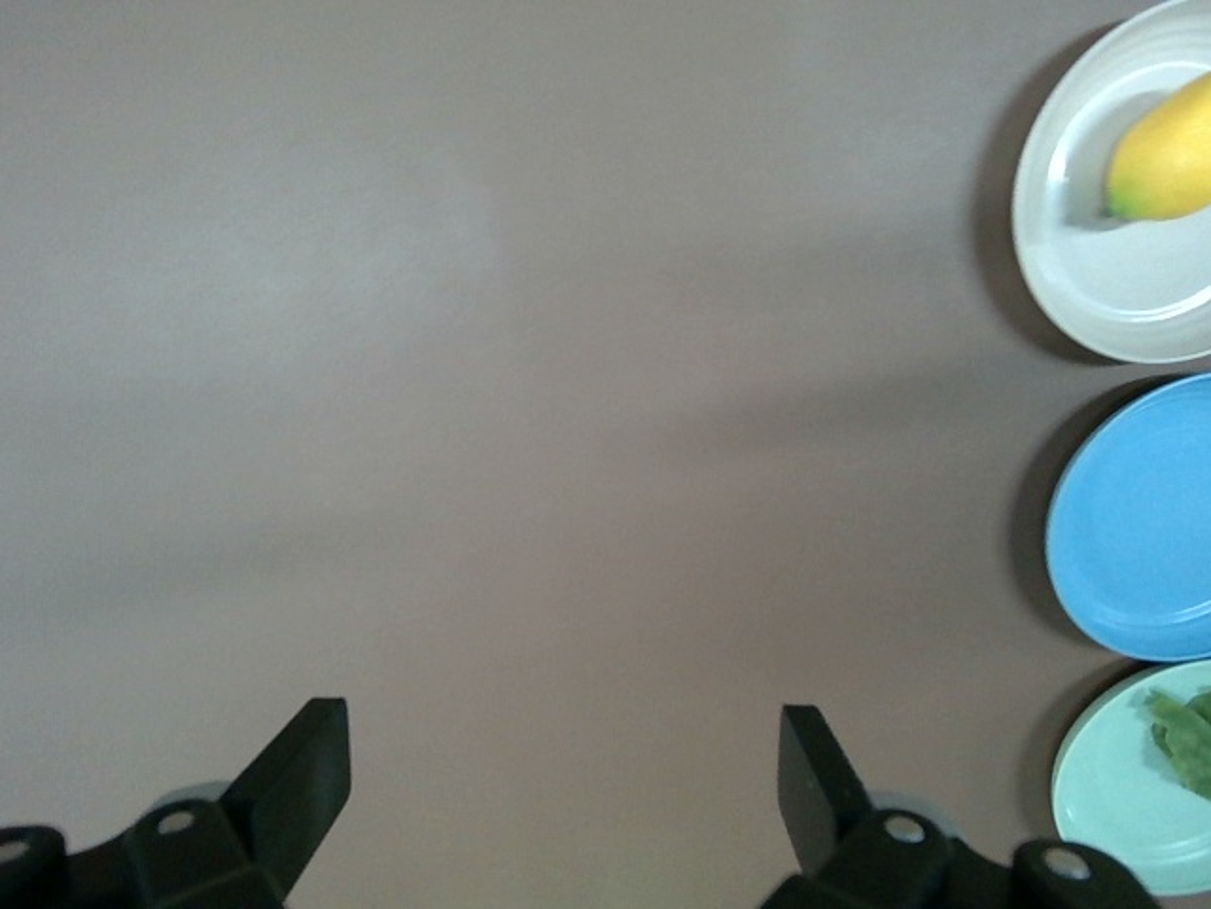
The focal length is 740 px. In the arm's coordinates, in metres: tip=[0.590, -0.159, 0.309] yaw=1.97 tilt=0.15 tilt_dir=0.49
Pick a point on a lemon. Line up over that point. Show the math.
Lemon: pixel (1166, 154)
Spot straight below the gripper: (588, 446)
Gap right in the picture ≈ 0.305 m
Gap up in the picture ≈ 0.163 m
Picture right, in the arm's axes = (cos(yaw), sin(yaw)) = (cos(1.97), sin(1.97)) = (-0.389, 0.921)
Picture up, in the arm's axes = (-sin(yaw), cos(yaw)) = (-0.921, -0.389)
Move = gap right × picture right + gap up × picture up = 0.305 × (-0.389, 0.921) + 0.163 × (-0.921, -0.389) = (-0.269, 0.217) m
Goal = tip + move = (0.590, -0.159) + (-0.269, 0.217) = (0.321, 0.058) m
Distance to move = √((-0.269)² + 0.217²) = 0.346 m
Lined up to begin with (within 0.02 m)? 0.346 ≥ 0.02, so no
